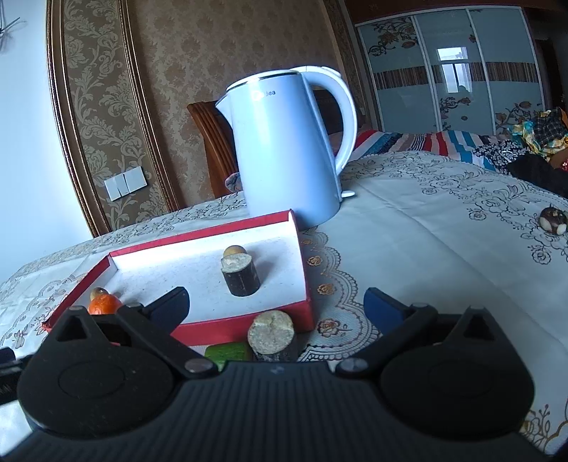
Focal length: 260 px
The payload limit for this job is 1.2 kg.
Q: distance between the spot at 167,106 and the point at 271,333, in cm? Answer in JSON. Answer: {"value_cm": 126.5}
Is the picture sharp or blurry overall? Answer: Mostly sharp.
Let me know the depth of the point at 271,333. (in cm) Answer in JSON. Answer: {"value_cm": 17.3}
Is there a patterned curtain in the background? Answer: Yes, there is.
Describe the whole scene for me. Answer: A black gripper reaches over a table covered with a patterned white cloth, where a pale kettle stands behind a shallow red-rimmed tray. Small round and cylindrical items sit in and beside the tray. Behind the table are a wooden chair, patterned curtains, a bed with colourful fabric and a wardrobe with sliding doors.
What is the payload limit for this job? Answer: The payload limit is 1.2 kg.
